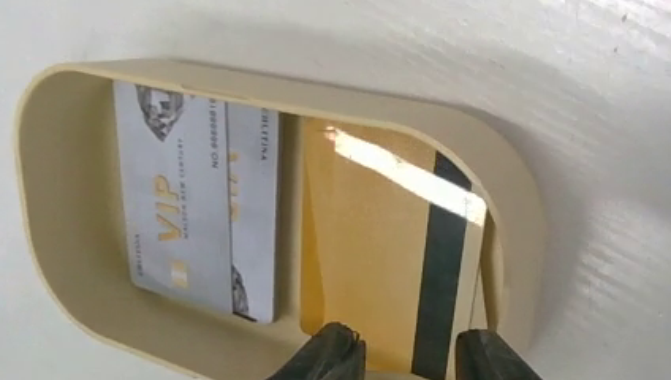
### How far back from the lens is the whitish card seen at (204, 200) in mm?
255 millimeters.

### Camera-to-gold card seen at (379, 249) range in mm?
225 millimeters.

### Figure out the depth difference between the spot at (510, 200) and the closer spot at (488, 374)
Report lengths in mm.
76 millimeters.

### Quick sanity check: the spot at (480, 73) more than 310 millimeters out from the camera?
No.

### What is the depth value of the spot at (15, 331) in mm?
381 millimeters.

